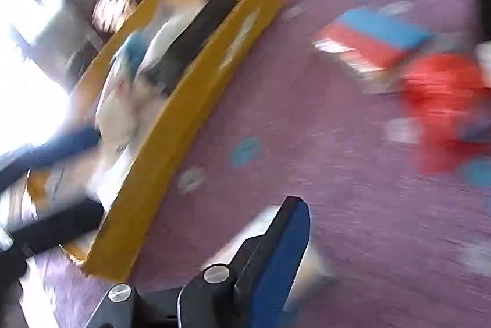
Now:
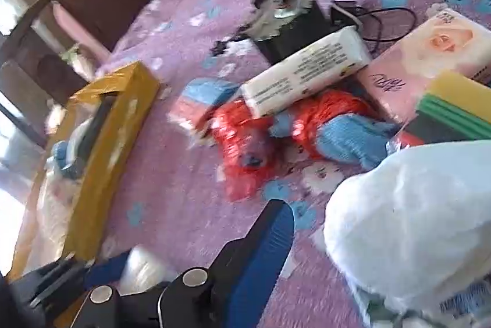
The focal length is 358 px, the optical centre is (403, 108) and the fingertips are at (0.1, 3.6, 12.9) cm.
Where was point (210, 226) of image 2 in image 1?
[386, 197]
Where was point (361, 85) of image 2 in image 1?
out of view
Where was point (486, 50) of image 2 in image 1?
out of view
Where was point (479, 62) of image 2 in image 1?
out of view
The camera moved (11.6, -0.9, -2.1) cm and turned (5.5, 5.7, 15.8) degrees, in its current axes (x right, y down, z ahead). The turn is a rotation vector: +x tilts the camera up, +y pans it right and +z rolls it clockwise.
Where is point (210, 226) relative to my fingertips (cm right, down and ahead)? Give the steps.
Match in image 1: (386, 197)
Lens distortion: too large to triangulate
Depth by eye ≈ 20.9 cm
Right of the camera ≈ -13.1 cm
Down from the camera ≈ 8.0 cm
From the fingertips = (right, down, depth) − fingertips = (-13.1, 8.0, 20.9) − (0.1, 3.6, 12.9) = (-13.2, 4.4, 8.0) cm
Between the fingers? no
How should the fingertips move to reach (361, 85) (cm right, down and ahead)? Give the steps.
Match in image 1: out of view, so can't triangulate
Depth by eye ≈ 20.9 cm
Right of the camera = (x − centre x) × depth / focal length = (361 − 403) × 20.9 / 358 = -2.5 cm
Down from the camera = (y − centre y) × depth / focal length = (85 − 108) × 20.9 / 358 = -1.3 cm
From the fingertips = (right, down, depth) − fingertips = (-2.5, -1.3, 20.9) − (0.1, 3.6, 12.9) = (-2.6, -4.9, 8.0) cm
Between the fingers? no
